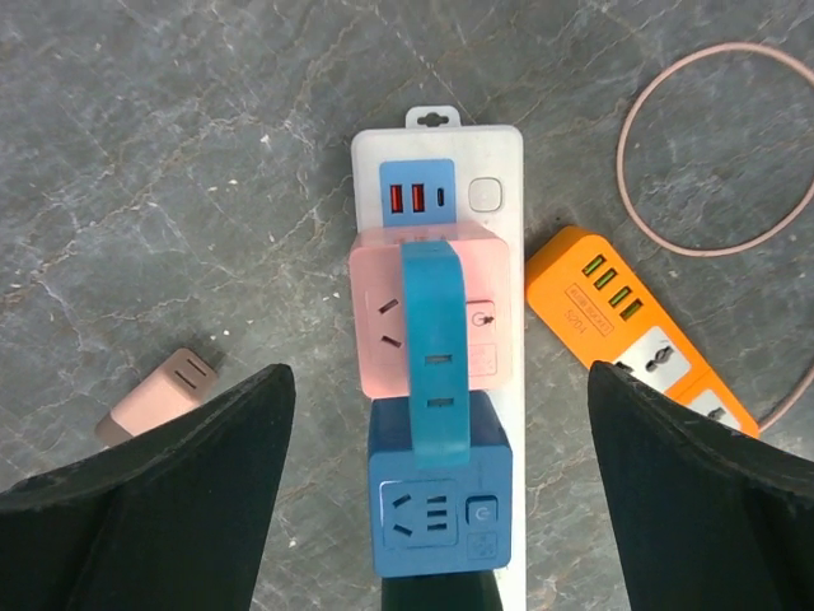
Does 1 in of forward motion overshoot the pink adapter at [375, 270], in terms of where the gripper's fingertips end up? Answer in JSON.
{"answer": false}

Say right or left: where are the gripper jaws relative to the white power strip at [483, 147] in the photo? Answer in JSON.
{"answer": "left"}

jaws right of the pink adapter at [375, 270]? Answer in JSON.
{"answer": true}

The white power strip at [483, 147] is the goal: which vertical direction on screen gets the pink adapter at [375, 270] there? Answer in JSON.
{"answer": "up"}

